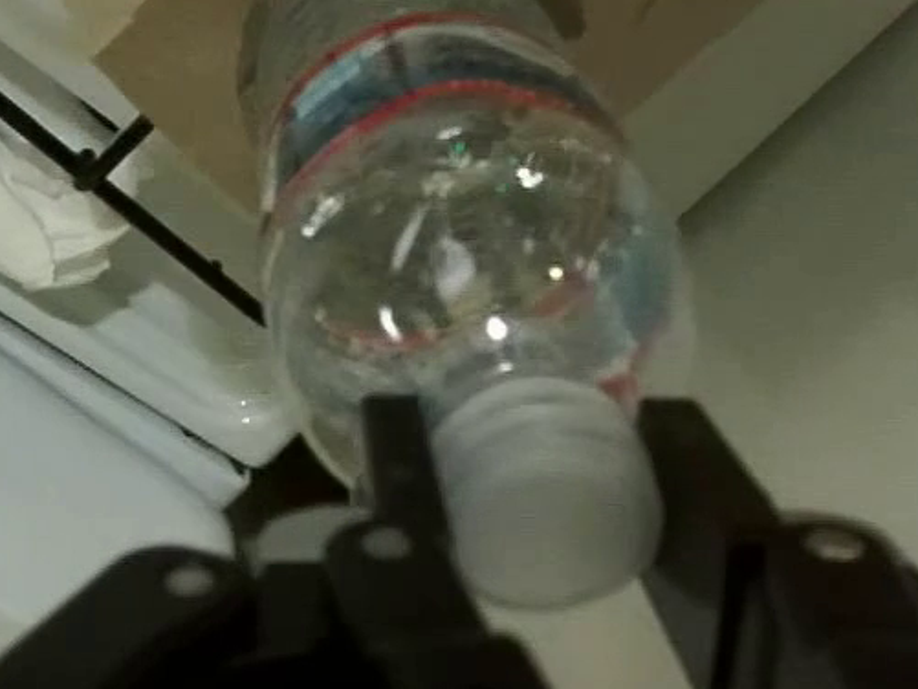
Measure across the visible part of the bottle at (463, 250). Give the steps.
True size: about 5.7 cm
Edges: (265, 282), (665, 218)
Apparent size = sqrt((665 - 265)^2 + (282 - 218)^2) = 405 px
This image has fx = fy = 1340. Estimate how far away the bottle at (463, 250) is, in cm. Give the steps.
Distance from the camera = focal length * true size / apparent size = 1340 * 5.7 / 405 = 18.9 cm
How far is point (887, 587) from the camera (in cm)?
12.0
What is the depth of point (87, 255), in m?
0.48
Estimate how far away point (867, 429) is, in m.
0.39
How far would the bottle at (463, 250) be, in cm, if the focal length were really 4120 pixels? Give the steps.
Distance from the camera = focal length * true size / apparent size = 4120 * 5.7 / 405 = 58.0 cm
